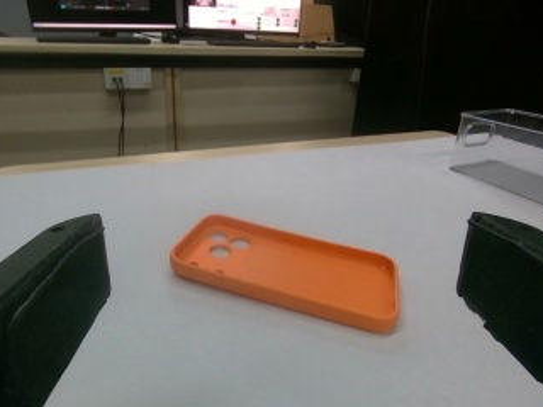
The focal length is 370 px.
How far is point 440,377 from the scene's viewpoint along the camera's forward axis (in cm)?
20.0

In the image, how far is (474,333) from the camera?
0.757 ft

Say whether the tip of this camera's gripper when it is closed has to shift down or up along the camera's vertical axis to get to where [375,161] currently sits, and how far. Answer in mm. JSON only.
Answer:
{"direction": "up", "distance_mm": 63}

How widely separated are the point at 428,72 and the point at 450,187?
3.662 feet

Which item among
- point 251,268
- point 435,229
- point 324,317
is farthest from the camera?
point 435,229

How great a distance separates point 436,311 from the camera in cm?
24.7

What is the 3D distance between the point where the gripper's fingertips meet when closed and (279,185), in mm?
301

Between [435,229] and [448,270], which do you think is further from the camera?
[435,229]

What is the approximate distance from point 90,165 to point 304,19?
197.4cm

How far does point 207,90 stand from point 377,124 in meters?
0.727

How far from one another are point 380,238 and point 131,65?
125.2cm

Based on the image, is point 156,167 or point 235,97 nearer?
point 156,167

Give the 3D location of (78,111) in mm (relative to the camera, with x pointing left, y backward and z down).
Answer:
(713, -1312, -342)

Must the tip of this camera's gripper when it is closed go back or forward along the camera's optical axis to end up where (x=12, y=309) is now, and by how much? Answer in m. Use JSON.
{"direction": "back", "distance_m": 0.059}

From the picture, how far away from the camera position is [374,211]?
0.373m

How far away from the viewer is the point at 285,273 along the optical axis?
266 millimetres

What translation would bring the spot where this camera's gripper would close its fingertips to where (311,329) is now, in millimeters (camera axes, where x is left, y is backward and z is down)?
(-22, -109, 68)

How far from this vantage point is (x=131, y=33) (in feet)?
5.359

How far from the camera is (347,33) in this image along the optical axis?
6.465ft

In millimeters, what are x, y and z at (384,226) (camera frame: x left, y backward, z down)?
(-103, -345, 21)

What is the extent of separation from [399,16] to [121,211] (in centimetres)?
136.7

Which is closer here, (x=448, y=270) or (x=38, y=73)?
(x=448, y=270)

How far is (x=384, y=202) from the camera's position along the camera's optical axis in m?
0.391

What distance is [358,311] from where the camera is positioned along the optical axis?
0.733 ft

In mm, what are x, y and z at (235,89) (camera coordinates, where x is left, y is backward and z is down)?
(161, -1596, -498)

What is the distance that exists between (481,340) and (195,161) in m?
0.346

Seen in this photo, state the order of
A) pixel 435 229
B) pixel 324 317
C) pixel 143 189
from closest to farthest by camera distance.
pixel 324 317
pixel 435 229
pixel 143 189
